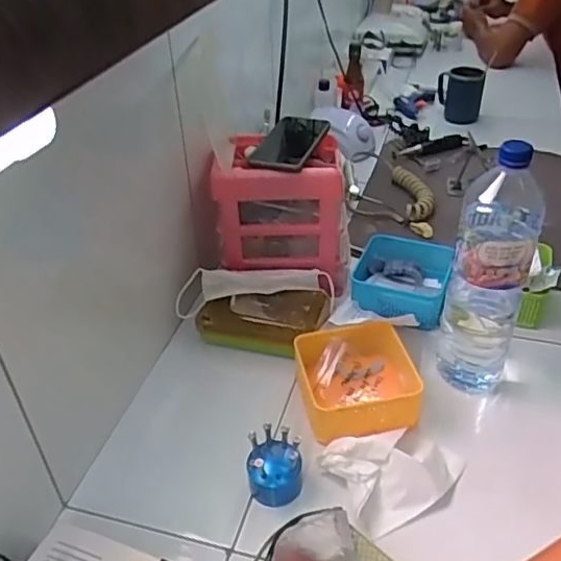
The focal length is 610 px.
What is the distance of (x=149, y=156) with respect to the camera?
805 mm

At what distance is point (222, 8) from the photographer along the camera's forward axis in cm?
112.2

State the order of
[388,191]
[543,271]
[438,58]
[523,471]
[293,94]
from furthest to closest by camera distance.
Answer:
[438,58] > [293,94] > [388,191] > [543,271] > [523,471]

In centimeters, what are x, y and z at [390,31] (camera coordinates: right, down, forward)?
(34.5, -77.9, 191.2)

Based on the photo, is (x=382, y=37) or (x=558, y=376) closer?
(x=558, y=376)

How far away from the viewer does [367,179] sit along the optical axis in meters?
1.200

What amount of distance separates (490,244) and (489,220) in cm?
7.7

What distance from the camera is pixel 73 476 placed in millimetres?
821

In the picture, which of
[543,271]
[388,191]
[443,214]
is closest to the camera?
[543,271]

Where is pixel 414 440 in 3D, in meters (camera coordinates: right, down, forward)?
(0.155, 0.186, 0.699)

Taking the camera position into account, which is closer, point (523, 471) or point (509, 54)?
point (523, 471)

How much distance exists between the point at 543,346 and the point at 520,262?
9.49 inches

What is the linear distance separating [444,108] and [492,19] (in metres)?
0.913

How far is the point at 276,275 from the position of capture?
0.862 metres

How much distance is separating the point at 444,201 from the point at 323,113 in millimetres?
359

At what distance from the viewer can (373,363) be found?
786 mm

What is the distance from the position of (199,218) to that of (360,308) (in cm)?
26.3

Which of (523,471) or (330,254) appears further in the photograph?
(330,254)

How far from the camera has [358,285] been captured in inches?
33.83

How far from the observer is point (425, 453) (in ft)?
2.229

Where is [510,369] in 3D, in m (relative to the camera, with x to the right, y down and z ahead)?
(0.295, 0.114, 0.774)

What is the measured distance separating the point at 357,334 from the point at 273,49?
647 mm

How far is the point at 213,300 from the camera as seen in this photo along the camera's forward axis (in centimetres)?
83.5
